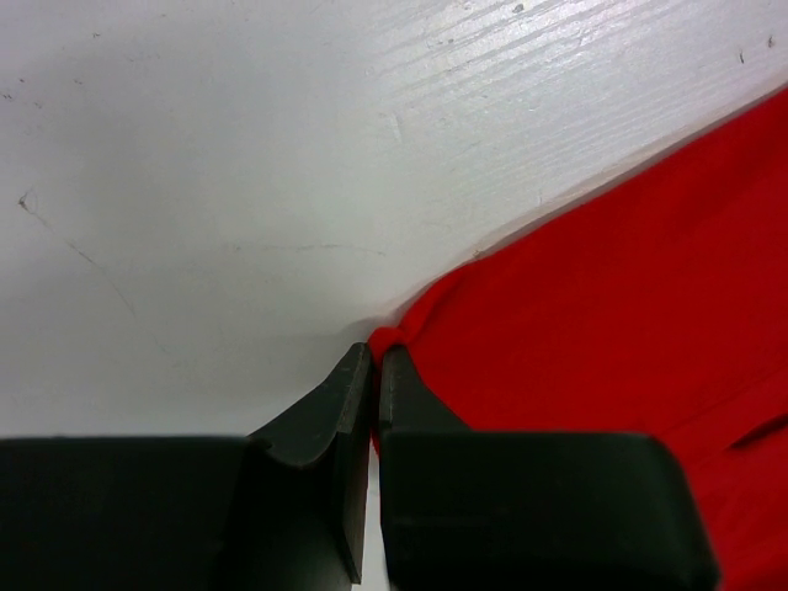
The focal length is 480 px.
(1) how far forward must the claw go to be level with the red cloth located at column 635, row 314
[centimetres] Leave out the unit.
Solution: 1.2
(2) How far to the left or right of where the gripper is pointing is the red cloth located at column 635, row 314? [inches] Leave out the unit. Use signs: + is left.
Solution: -3.2
